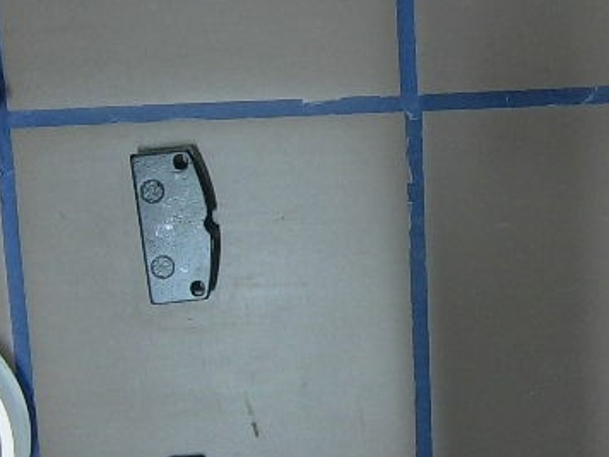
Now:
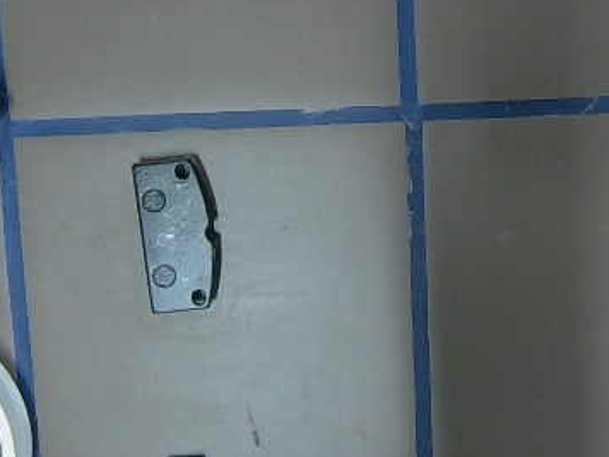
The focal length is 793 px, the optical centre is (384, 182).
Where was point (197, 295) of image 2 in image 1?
[196, 286]
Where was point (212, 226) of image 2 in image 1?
[211, 217]
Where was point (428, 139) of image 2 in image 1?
[427, 129]
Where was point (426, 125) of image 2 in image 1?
[426, 115]
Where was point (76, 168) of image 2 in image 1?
[74, 158]
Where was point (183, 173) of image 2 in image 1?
[182, 164]
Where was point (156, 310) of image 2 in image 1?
[155, 301]
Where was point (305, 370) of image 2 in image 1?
[304, 361]
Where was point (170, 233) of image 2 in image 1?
[168, 224]
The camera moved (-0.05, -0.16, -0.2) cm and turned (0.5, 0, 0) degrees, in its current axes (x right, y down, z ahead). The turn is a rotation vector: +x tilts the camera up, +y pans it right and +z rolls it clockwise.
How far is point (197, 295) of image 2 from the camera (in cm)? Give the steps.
Match in image 1: (196, 286)
Lens distortion: small
Corrected for the turn = (196, 286) rotated by (-0.5, 0, 0) degrees = (196, 293)
Shift in y = 293 − 295 = -2 px, too small to triangulate
Estimated depth ≈ 46.6 cm
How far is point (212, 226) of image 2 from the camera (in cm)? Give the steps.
Match in image 1: (211, 217)
Lens distortion: small
Corrected for the turn = (211, 217) rotated by (-0.5, 0, 0) degrees = (211, 224)
Shift in y = 224 − 226 = -2 px, too small to triangulate
Estimated depth ≈ 46.8 cm
